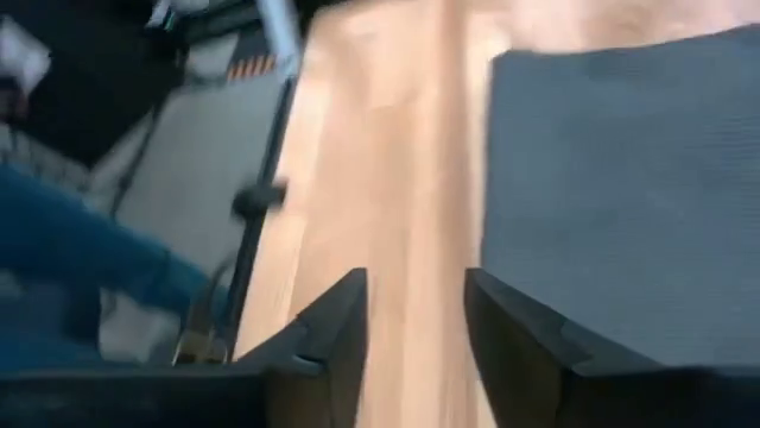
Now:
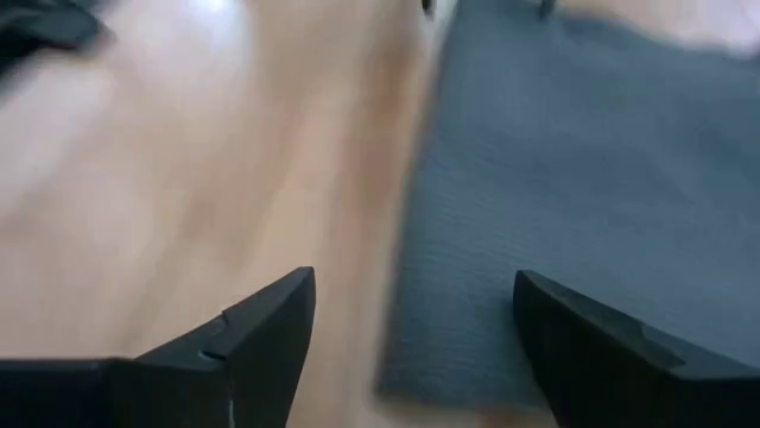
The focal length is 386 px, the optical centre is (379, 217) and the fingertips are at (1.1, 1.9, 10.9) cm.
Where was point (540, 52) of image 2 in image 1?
[565, 101]
